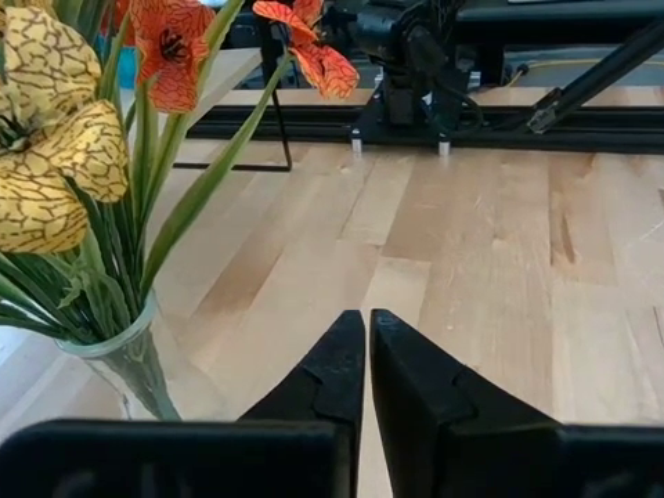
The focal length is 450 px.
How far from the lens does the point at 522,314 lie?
344 millimetres

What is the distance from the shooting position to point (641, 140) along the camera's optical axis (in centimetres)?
48.5

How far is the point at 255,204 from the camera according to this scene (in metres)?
0.507

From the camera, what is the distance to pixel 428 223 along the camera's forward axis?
1.450ft

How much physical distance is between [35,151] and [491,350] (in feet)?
1.031

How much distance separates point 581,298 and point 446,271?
10.3 cm

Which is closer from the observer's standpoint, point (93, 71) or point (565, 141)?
point (93, 71)

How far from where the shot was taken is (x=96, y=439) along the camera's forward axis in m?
0.035

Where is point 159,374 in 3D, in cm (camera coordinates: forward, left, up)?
(21.9, 8.6, -6.3)

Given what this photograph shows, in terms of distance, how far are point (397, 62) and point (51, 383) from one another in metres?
0.459

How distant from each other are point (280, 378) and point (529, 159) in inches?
14.46

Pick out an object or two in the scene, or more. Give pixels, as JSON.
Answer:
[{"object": "clear vase", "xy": [136, 367]}]

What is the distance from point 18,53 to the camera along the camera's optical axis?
0.217 ft

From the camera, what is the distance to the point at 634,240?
39.1 cm

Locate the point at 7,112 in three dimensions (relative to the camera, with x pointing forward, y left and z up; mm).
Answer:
(67, 51, 21)

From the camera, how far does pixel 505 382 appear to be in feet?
0.995

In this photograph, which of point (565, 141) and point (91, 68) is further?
point (565, 141)

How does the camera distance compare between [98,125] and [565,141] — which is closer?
[98,125]
